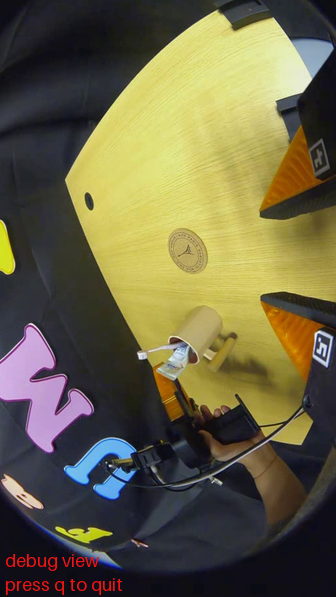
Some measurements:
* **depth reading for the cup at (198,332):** 36.4 cm
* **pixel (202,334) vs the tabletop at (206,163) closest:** the tabletop at (206,163)
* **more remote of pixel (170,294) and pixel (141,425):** pixel (141,425)
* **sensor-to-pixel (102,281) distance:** 70.5 cm
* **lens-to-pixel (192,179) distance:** 26.0 cm
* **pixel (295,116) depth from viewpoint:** 10.3 cm
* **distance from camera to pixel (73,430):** 55.4 cm
